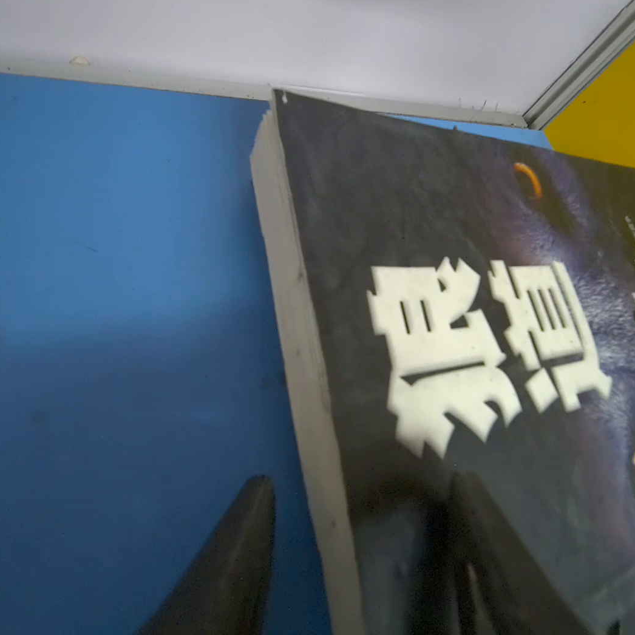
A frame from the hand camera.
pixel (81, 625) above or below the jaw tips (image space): below
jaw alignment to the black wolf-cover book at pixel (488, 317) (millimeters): 41 to the right; 22 up
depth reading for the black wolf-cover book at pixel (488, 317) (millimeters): 119
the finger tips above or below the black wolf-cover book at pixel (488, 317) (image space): below
